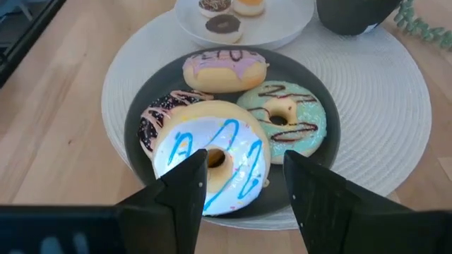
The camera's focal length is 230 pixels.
**Question:** Is the tool tip left of the pink donut at (224, 70)?
**Answer:** No

**Question:** Advance the TCP 10 inches along its approach direction: would it remain short of the pink donut at (224, 70)?
**Answer:** No

**Question:** Looking at the wrist feed, should the fingers be moved up or down to point at the pink donut at (224, 70)?
**Answer:** Up, in its own frame.

